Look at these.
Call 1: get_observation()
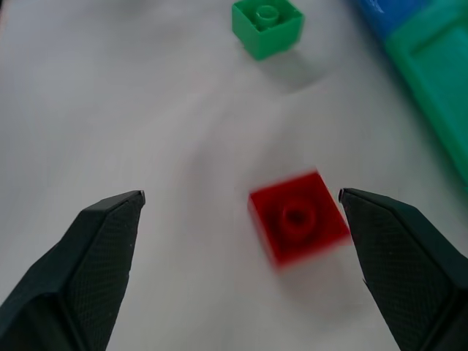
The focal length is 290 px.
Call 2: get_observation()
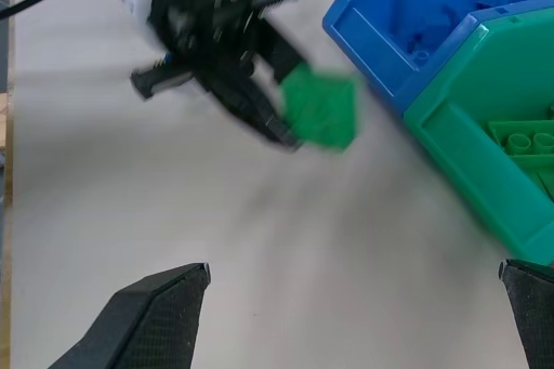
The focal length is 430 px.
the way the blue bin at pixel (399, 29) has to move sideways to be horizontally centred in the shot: left.
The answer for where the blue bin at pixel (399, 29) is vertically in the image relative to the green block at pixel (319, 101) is up.
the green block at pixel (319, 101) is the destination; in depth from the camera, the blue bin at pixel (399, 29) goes closer
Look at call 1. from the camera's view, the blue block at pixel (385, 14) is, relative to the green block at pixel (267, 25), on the right.
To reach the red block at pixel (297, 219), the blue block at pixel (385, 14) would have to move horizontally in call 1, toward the left.
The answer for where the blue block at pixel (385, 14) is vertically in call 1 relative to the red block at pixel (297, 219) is up.
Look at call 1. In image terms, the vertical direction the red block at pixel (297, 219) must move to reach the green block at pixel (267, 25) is up.
